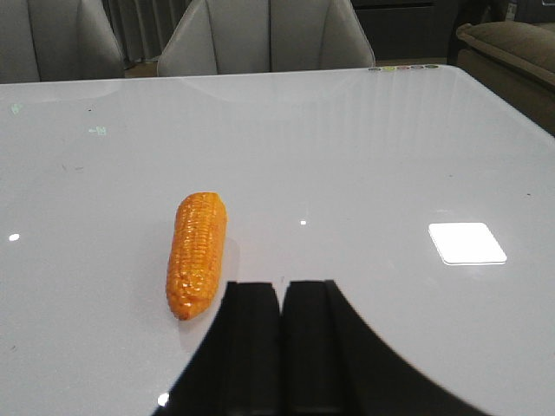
* **point (42, 52)-point (225, 258) closer to camera:** Point (225, 258)
* **nearer of point (395, 74) and the corn at (198, 251):** The corn at (198, 251)
* **direct distance the corn at (198, 251)–point (250, 296):** 22.4 cm
